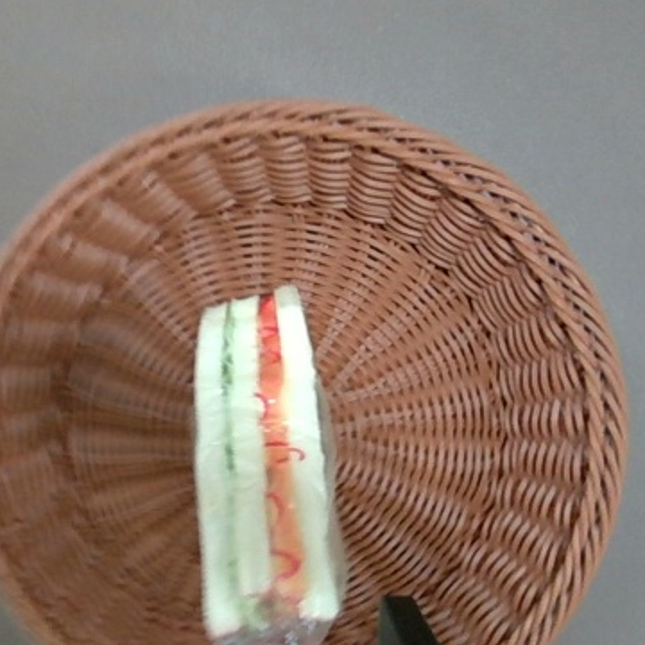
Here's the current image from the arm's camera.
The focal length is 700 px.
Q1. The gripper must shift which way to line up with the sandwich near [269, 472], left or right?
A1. right

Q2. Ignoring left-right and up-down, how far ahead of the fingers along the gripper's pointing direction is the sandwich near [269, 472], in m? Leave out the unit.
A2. 0.096

